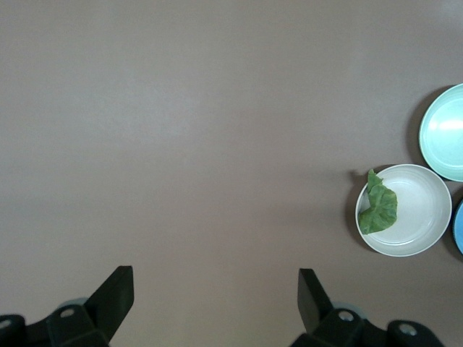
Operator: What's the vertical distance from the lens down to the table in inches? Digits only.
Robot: 23.5
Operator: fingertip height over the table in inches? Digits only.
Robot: 17.4
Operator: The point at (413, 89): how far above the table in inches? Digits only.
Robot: 0.0
